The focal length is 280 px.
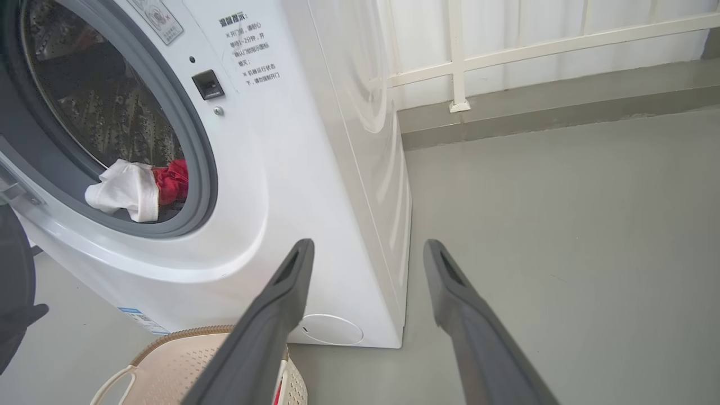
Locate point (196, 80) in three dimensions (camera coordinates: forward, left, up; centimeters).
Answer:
(24.0, 14.1, 12.8)

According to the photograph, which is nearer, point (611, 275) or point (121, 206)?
point (121, 206)

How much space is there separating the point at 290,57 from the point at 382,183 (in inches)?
9.91

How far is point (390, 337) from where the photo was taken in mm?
454

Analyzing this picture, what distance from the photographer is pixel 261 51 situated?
0.199 m

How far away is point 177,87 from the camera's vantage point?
252 millimetres

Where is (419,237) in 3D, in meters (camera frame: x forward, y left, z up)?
(0.700, -0.154, -0.029)

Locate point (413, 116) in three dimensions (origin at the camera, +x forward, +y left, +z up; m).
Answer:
(1.146, -0.228, 0.454)

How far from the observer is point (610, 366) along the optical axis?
39.2cm

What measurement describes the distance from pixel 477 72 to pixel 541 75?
24.5cm

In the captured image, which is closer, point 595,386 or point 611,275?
point 595,386

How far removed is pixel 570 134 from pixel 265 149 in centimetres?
101.7

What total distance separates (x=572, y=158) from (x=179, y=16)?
94.4cm

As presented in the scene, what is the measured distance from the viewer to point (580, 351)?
0.419 m

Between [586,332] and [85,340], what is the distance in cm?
118.7

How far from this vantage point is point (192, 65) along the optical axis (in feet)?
0.765

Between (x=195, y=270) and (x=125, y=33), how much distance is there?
12.86 inches

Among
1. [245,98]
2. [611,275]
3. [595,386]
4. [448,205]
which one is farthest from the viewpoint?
[448,205]

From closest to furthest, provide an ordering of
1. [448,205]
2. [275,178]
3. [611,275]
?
1. [275,178]
2. [611,275]
3. [448,205]

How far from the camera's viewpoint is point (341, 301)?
40.1cm

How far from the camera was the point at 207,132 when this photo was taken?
0.906 feet

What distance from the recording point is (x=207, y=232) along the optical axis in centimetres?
38.1

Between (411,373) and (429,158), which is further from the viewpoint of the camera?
(429,158)
